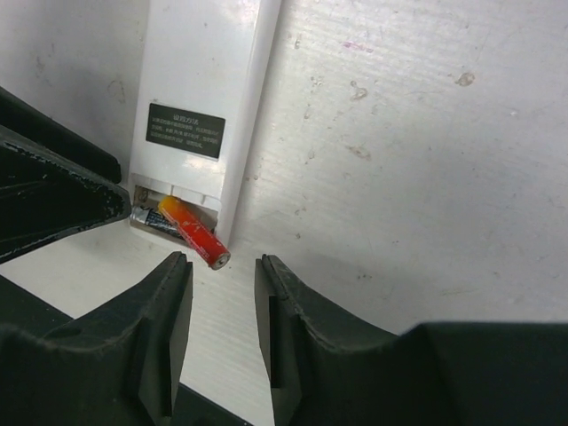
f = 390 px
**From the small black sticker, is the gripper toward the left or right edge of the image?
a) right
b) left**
a)

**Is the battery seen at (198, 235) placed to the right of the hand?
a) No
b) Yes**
a)

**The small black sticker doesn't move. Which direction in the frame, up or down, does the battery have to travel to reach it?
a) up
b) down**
a)

